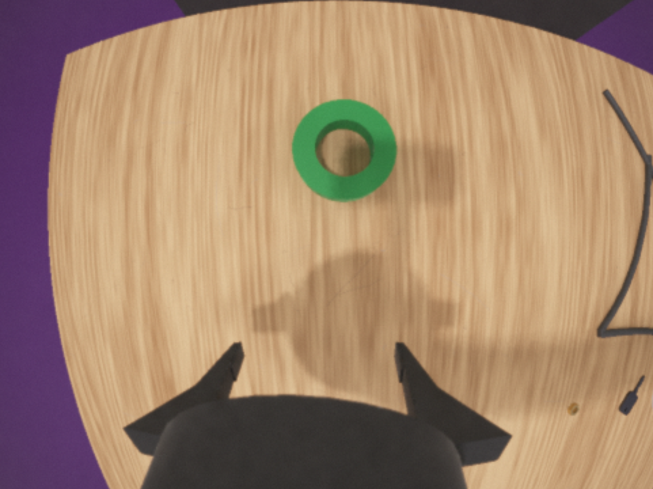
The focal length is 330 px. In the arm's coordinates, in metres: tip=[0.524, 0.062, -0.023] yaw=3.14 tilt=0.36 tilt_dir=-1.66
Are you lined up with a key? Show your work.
Key: pixel (630, 398)
Where the gripper would land: (321, 310)
Error right in the picture ≈ 0.289 m
Error up in the picture ≈ -0.108 m
Picture right, in the arm's axes = (cos(yaw), sin(yaw)) = (cos(3.14), sin(3.14)) = (-1.000, 0.002)
Picture up, in the arm's axes = (-sin(yaw), cos(yaw)) = (-0.002, -1.000)
Move = error right × picture right + error up × picture up = 0.289 × (-1.000, 0.002) + (-0.108) × (-0.002, -1.000) = (-0.289, 0.109) m
Goal = tip + move = (0.524, 0.062) + (-0.289, 0.109) = (0.235, 0.171) m
Length of the move = √((-0.289)² + 0.109²) = 0.309 m
Lined up (within 0.02 m)? 0.309 ≥ 0.02, so no
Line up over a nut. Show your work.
Nut: pixel (573, 409)
Where the gripper would land: (321, 310)
Error right in the picture ≈ 0.207 m
Error up in the picture ≈ -0.100 m
Picture right, in the arm's axes = (cos(yaw), sin(yaw)) = (cos(3.14), sin(3.14)) = (-1.000, 0.002)
Picture up, in the arm's axes = (-sin(yaw), cos(yaw)) = (-0.002, -1.000)
Move = error right × picture right + error up × picture up = 0.207 × (-1.000, 0.002) + (-0.100) × (-0.002, -1.000) = (-0.207, 0.100) m
Goal = tip + move = (0.524, 0.062) + (-0.207, 0.100) = (0.317, 0.162) m
Length of the move = √((-0.207)² + 0.100²) = 0.230 m
Already lined up (within 0.02 m)? 0.230 ≥ 0.02, so no
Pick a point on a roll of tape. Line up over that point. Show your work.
Roll of tape: pixel (353, 122)
Where the gripper would land: (321, 310)
Error right in the picture ≈ 0.019 m
Error up in the picture ≈ 0.108 m
Picture right, in the arm's axes = (cos(yaw), sin(yaw)) = (cos(3.14), sin(3.14)) = (-1.000, 0.002)
Picture up, in the arm's axes = (-sin(yaw), cos(yaw)) = (-0.002, -1.000)
Move = error right × picture right + error up × picture up = 0.019 × (-1.000, 0.002) + 0.108 × (-0.002, -1.000) = (-0.019, -0.108) m
Goal = tip + move = (0.524, 0.062) + (-0.019, -0.108) = (0.505, -0.046) m
Length of the move = √((-0.019)² + (-0.108)²) = 0.110 m
Already lined up (within 0.02 m)? 0.110 ≥ 0.02, so no
